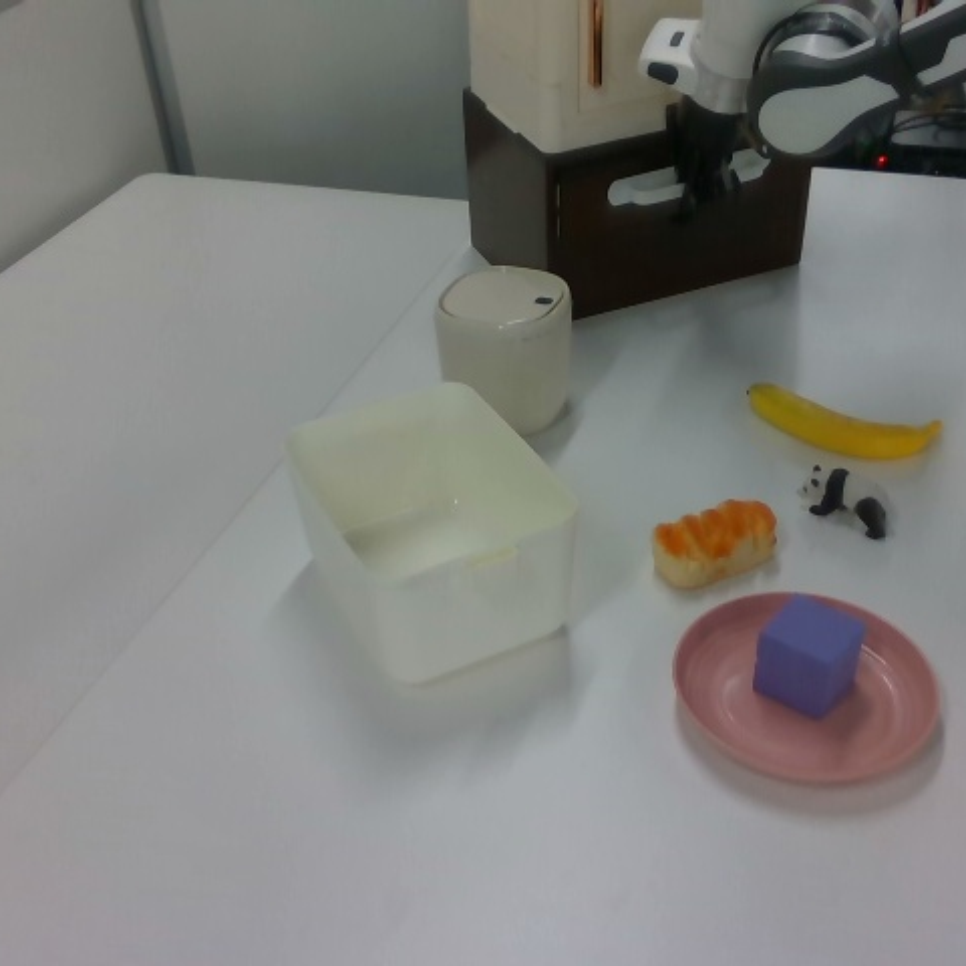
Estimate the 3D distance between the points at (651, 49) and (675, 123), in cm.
14.3
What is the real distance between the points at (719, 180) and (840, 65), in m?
0.276
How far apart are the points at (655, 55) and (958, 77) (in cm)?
31.6
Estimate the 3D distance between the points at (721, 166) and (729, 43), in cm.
16.9
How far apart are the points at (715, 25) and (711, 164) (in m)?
0.185
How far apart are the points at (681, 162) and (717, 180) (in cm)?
7.0
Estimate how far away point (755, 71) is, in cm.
117.0
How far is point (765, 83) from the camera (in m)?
1.079
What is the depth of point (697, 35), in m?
1.182
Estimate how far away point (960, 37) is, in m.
0.968
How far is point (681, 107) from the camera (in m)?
1.268
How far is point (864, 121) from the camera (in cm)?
105.9
